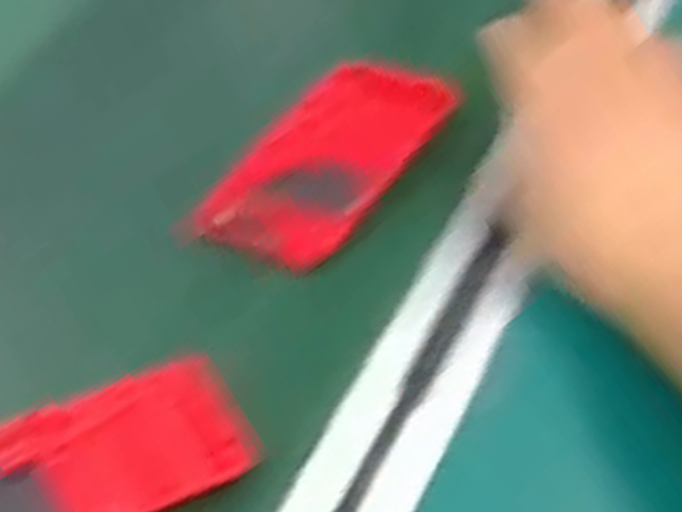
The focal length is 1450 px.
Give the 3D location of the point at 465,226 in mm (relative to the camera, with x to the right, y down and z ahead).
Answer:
(49, -12, 570)

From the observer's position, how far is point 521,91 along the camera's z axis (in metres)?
0.59

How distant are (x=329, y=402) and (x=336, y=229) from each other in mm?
90

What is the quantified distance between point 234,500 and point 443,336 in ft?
0.34

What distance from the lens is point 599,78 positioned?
0.57 metres

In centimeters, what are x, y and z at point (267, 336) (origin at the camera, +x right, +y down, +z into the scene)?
(-2.8, 3.1, 56.0)

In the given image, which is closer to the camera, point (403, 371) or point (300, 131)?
point (403, 371)

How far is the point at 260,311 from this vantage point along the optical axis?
0.57m

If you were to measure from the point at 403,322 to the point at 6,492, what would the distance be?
0.510ft

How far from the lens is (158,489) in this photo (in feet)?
1.60

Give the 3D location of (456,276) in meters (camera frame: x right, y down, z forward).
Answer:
(0.044, 0.008, 0.554)

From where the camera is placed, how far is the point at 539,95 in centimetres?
57.6

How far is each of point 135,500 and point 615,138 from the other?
0.739ft

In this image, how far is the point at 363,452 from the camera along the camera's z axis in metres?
0.50

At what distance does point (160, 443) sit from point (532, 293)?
0.501 feet

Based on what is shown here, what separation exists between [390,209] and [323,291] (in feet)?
0.15

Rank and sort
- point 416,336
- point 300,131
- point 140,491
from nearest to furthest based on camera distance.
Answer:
point 140,491, point 416,336, point 300,131

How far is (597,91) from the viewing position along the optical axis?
567 mm

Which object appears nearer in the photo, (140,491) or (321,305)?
(140,491)

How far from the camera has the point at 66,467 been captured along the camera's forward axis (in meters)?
0.49

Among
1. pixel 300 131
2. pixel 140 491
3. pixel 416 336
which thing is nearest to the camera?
pixel 140 491

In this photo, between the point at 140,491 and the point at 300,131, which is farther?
the point at 300,131

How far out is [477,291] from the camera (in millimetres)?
561
